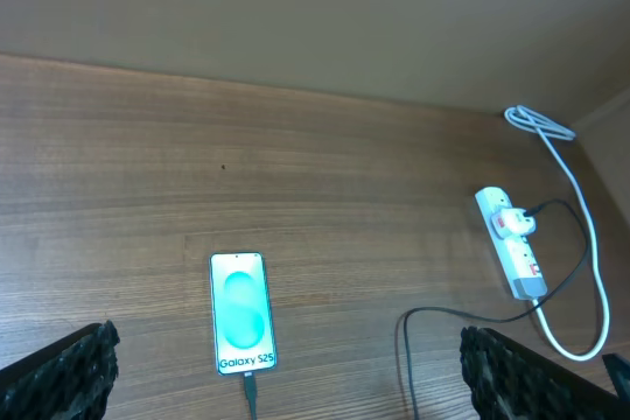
The lateral correction needed for the phone is to the left.
From the viewpoint of this photo, the phone is 461mm away.
